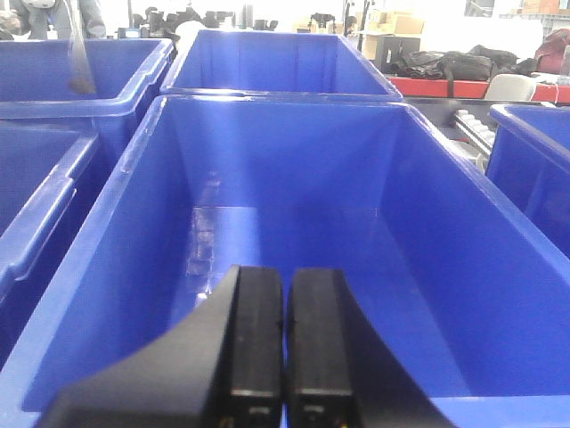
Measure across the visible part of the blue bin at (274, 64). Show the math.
Actual span ≈ 34.5 cm
Endpoints: (174, 61), (375, 68)
Span in the image = √((375 - 174)² + (68 - 61)²) = 201 px
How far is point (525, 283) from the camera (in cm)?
34.0
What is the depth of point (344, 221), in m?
0.645
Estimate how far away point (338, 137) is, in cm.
61.9
